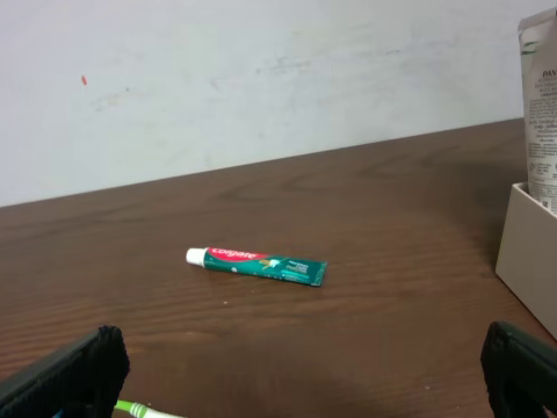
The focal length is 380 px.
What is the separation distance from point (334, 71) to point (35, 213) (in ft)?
1.649

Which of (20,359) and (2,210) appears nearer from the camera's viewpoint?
(20,359)

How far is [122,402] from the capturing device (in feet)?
0.915

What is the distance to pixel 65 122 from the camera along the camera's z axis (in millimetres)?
570

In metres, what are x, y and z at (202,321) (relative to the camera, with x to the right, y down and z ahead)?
(-0.069, 0.101, 0.344)

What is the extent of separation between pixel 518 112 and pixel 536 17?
454 millimetres

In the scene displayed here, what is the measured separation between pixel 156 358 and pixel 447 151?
0.483 m

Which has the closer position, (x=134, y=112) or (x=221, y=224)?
(x=221, y=224)

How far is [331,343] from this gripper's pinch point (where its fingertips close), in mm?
222

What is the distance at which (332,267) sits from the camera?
379mm

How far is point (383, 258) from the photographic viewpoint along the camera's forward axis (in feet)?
1.242

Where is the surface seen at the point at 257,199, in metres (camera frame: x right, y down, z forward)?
(-0.029, -0.014, 0.523)

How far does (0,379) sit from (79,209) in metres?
0.296

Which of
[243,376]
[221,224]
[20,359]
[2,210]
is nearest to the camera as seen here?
[243,376]

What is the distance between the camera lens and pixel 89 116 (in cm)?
56.9

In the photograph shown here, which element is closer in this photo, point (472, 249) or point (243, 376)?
point (243, 376)

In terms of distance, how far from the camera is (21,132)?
0.573m

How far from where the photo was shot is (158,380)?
29.7cm

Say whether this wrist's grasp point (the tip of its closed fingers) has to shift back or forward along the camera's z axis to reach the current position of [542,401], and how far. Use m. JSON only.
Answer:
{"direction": "back", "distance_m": 0.024}

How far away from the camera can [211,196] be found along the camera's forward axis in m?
0.547

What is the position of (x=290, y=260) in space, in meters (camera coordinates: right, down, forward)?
(0.012, 0.051, 0.374)

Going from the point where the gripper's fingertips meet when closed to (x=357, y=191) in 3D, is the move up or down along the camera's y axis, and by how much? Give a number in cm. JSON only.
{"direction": "up", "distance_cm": 5.8}

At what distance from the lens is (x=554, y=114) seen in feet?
0.785

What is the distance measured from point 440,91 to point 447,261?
13.77 inches

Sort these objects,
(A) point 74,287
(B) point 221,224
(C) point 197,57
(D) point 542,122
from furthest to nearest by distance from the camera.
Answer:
(C) point 197,57, (B) point 221,224, (A) point 74,287, (D) point 542,122

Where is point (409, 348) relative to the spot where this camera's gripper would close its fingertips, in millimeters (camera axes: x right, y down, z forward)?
(97, 74, 190)

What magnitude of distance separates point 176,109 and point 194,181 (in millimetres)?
112
